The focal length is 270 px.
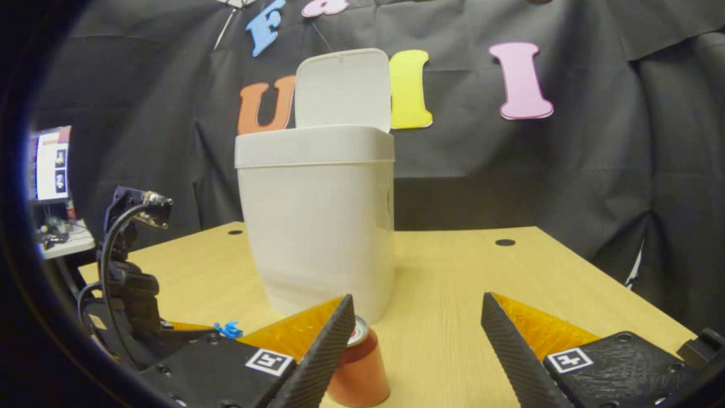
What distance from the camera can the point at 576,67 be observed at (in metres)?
0.49

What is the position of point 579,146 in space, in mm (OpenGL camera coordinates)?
(619, 182, -551)

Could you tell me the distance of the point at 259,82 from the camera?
973 mm

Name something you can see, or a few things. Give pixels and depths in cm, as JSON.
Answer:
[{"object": "red pop can", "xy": [359, 368], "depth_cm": 15.8}]

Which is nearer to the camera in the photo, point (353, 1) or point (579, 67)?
point (579, 67)

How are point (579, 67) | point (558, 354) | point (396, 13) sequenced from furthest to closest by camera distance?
point (396, 13) > point (579, 67) > point (558, 354)

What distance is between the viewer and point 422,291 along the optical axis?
17.18 inches

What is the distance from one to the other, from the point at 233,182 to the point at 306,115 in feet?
2.33

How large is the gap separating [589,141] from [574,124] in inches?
3.06

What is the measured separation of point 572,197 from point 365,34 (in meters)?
0.96

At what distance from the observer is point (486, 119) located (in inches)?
25.89

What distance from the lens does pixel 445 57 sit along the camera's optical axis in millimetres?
683

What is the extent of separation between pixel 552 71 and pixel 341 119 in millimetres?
648

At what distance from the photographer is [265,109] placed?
965mm

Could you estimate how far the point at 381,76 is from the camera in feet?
1.40

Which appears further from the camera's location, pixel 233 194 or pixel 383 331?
pixel 233 194

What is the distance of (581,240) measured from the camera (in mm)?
593

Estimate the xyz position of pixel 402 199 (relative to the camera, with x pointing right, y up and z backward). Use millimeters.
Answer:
(122, 15, -802)
